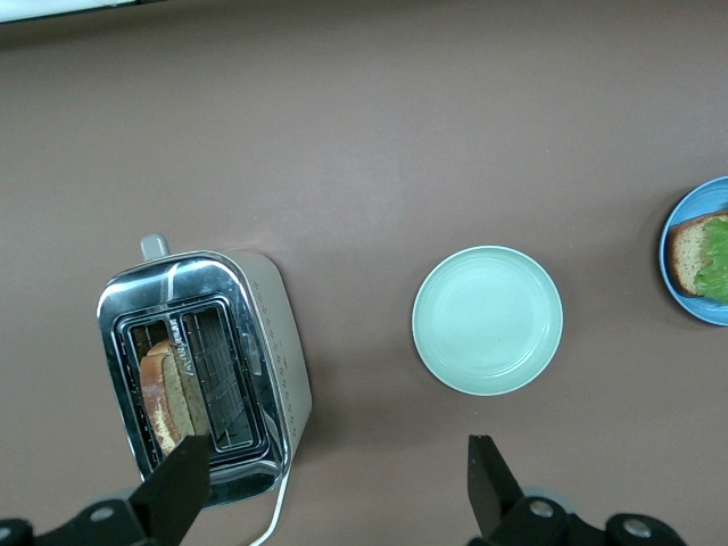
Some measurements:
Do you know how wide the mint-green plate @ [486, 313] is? 19.7 cm
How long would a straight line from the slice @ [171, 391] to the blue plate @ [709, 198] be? 68.6 cm
